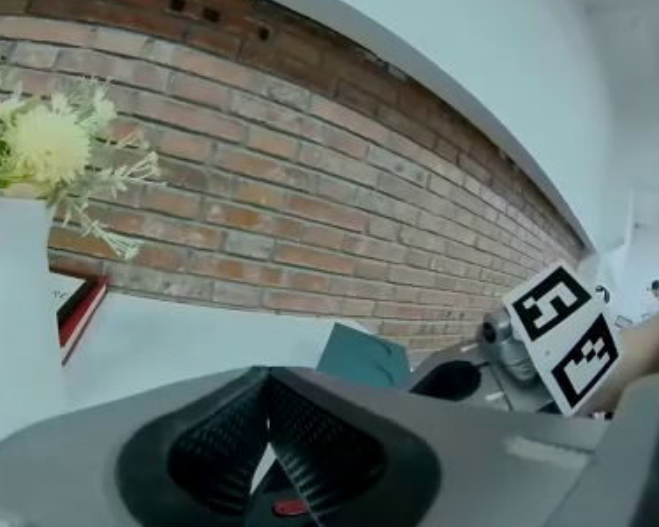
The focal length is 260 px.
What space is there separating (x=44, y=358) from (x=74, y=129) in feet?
0.668

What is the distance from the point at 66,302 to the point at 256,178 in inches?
16.99

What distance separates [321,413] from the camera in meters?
0.077

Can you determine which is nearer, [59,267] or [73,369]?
[73,369]

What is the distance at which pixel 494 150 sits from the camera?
0.944 metres

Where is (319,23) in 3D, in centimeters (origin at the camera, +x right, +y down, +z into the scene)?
(1.0, -55.8, 49.2)

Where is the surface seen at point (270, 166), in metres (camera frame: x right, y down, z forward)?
(-0.122, -0.211, 0.542)

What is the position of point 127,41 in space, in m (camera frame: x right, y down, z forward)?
(-0.362, -0.434, 0.310)

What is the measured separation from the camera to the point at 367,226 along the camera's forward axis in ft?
2.373

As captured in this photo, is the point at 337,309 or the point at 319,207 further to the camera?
the point at 337,309

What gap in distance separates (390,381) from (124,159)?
614 millimetres

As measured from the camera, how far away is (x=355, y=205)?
26.91 inches

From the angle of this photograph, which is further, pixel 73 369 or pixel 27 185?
pixel 73 369

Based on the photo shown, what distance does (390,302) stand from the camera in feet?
2.819

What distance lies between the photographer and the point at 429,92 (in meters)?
0.708

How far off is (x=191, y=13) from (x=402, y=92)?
56.3 centimetres

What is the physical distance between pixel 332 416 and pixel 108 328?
17.97 inches

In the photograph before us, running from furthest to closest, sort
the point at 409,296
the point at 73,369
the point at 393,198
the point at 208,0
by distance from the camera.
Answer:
the point at 409,296
the point at 393,198
the point at 208,0
the point at 73,369

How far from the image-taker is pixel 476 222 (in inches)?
39.02

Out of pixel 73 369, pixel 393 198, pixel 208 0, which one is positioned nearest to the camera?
pixel 73 369

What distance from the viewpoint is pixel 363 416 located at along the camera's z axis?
7.2 centimetres

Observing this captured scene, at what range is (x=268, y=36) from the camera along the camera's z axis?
448 millimetres

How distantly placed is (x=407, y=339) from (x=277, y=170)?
0.748 meters
